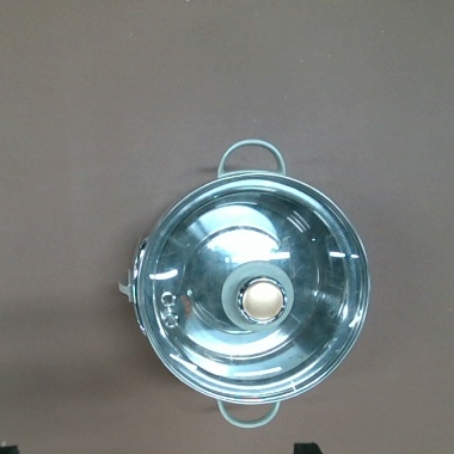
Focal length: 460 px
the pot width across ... 24 cm.
